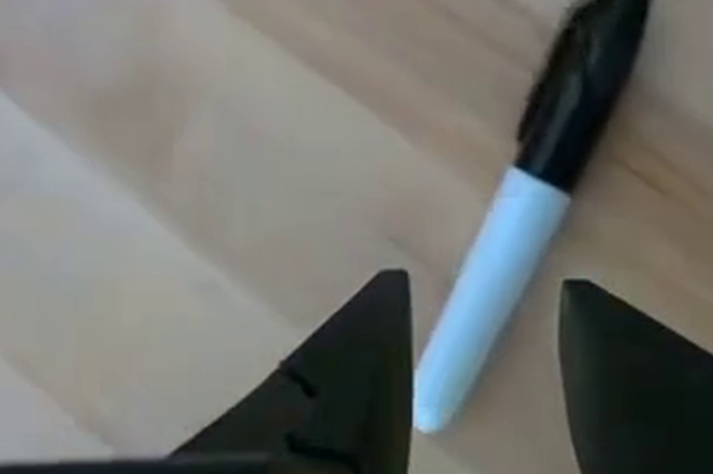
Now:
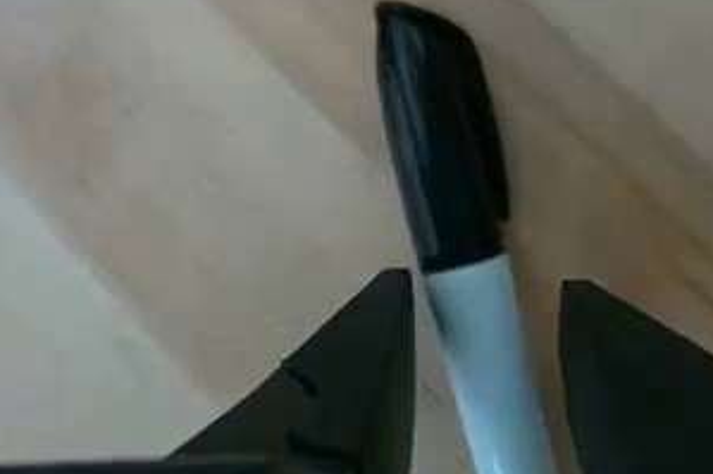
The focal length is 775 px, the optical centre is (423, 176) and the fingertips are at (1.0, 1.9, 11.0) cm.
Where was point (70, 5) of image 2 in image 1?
[130, 31]
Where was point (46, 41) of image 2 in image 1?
[118, 60]
